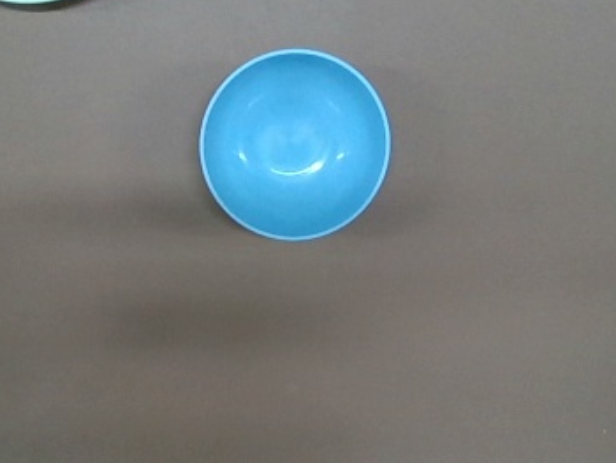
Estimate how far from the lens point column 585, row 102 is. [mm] Maybe 555 millimeters.
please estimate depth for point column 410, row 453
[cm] 61.5 centimeters from the camera.
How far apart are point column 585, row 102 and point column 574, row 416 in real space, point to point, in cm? Roughly 27.4 centimeters in a straight line.
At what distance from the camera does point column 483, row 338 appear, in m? Somewhere near 0.595 meters.
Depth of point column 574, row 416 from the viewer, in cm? Its depth is about 62.4 centimeters.
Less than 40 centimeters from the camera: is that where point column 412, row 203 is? no
